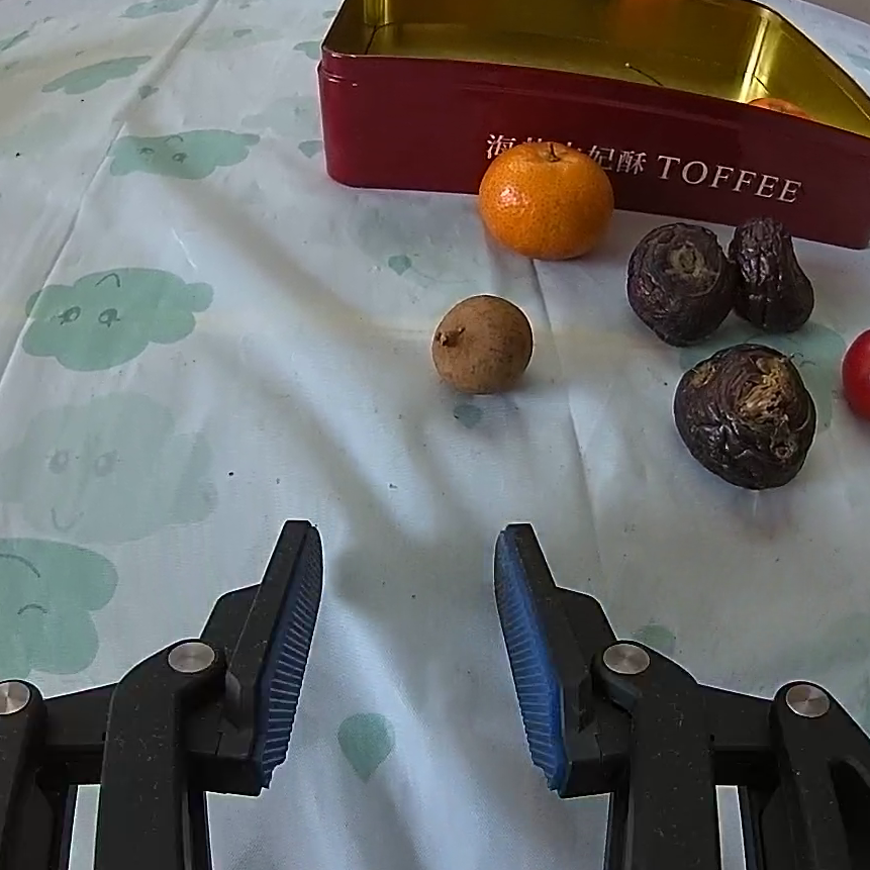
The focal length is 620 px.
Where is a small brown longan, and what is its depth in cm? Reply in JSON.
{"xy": [482, 345], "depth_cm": 14.7}
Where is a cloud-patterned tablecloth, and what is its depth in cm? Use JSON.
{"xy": [46, 422], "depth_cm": 15.5}
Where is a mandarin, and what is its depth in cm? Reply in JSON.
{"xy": [546, 203], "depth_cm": 17.4}
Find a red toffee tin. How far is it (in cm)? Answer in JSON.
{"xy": [704, 148], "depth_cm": 18.9}
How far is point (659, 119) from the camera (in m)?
0.185
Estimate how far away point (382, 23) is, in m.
0.321
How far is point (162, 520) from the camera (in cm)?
13.8
